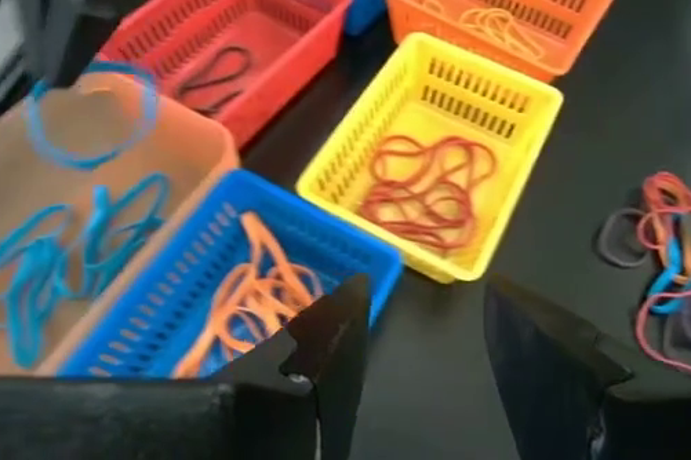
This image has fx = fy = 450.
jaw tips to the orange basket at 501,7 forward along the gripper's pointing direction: 0.344 metres
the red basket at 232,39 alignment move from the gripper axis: 0.136 metres to the left, 0.068 metres up
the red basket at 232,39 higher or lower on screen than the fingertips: higher
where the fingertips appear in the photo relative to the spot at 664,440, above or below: above
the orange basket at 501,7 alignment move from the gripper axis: 0.097 metres to the right, 0.096 metres up
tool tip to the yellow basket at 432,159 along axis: 0.227 metres
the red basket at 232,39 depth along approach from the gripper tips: 0.306 metres
